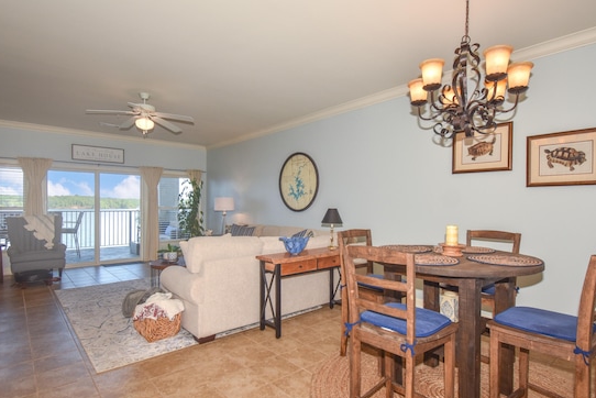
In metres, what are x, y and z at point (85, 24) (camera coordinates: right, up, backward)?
(-1.69, 1.38, -2.69)

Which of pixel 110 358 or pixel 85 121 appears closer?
pixel 110 358

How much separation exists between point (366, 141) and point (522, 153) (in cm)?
186

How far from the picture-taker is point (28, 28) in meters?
2.74

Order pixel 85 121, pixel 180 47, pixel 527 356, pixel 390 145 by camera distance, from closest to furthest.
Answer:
pixel 527 356
pixel 180 47
pixel 390 145
pixel 85 121

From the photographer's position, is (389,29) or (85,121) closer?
(389,29)

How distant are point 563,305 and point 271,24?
3422 mm

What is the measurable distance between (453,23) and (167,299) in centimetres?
343

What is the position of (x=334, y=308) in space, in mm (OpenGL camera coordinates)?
(452, -1338, -4076)

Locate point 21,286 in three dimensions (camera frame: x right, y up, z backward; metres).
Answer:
(-4.06, -1.28, -4.98)

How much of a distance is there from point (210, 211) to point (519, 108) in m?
6.63

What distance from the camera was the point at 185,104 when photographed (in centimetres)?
485

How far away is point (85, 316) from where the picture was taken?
3773mm

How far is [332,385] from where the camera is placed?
2353mm

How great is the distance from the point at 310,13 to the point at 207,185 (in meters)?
6.26

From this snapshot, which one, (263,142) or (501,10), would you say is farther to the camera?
(263,142)

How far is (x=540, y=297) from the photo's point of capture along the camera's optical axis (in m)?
3.00

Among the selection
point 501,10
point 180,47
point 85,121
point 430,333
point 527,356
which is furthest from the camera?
point 85,121

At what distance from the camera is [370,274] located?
317 cm

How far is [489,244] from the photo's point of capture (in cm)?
332

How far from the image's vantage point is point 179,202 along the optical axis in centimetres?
793

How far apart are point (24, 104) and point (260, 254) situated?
13.9ft

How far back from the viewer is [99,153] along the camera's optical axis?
6714 millimetres
